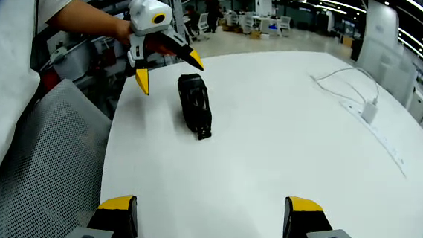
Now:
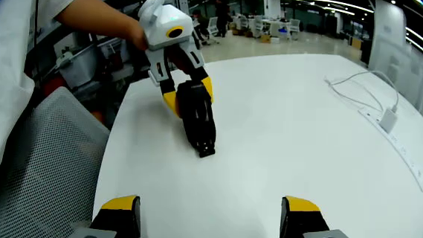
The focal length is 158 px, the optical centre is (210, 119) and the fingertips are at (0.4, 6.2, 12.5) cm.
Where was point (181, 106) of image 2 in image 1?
[181, 96]
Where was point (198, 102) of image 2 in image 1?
[197, 92]
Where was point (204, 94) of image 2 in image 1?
[202, 85]
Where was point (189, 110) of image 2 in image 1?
[189, 99]
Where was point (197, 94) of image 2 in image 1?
[196, 86]
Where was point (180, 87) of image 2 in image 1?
[180, 79]
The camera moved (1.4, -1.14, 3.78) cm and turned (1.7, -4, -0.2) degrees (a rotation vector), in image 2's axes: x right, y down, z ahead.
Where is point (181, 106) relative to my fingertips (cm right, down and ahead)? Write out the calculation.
In image 1: (181, 96)
Lens distortion: too large to triangulate
Estimated depth ≈ 23.9 cm
Right of the camera ≈ -4.6 cm
Down from the camera ≈ -2.0 cm
From the fingertips = (right, down, depth) - fingertips = (-4.6, -2.0, 23.9) - (0.4, 6.2, 12.5) = (-5.0, -8.2, 11.4) cm
Between the fingers? no
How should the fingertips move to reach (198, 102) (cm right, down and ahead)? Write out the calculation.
In image 1: (197, 92)
Lens distortion: small
With the camera's turn undone = (197, 92) rotated by (-1.7, 4, 0.2) degrees = (208, 97)
Shift in x = 208 - 198 = 10 px
Pixels from centre = 208 - 210 = -2 px
Depth = (focal length × move right - pixels from centre × move ahead) / shift = (158 × 1.4 - (-2) × 3.78) / 10 = (221.2 - (-7.56)) / 10 = 228.76 / 10 = 22.9 cm
Right of the camera = (x - centre x) × depth / focal length = (198 - 210) × 22.9 / 158 = -1.7 cm
Down from the camera = (y - centre y) × depth / focal length = (102 - 119) × 22.9 / 158 = -2.5 cm
From the fingertips = (right, down, depth) - fingertips = (-1.7, -2.5, 22.9) - (0.4, 6.2, 12.5) = (-2.1, -8.7, 10.4) cm
Between the fingers? no
